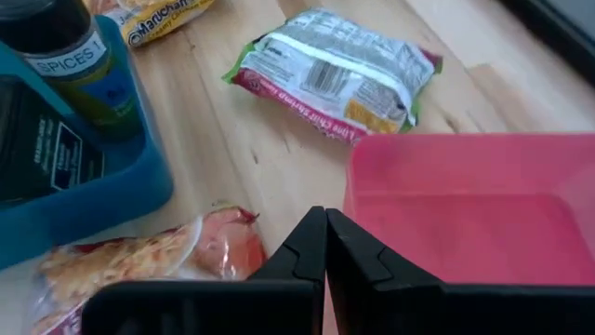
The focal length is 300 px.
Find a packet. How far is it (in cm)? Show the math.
Pixel: (346, 74)
Opposite edges: (257, 39), (417, 111)
Size in pixels = √((417 - 257)² + (111 - 39)²) = 175 px
Actual size ≈ 13.6 cm
Distance = focal length · actual size / size in pixels = 300 · 13.6 / 175 = 23.3 cm
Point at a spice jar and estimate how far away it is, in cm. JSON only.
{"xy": [48, 27], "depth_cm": 14.9}
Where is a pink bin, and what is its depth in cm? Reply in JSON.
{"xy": [474, 201], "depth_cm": 22.1}
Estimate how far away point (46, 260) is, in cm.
16.2
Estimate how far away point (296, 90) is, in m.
0.229
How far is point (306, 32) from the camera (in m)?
0.234
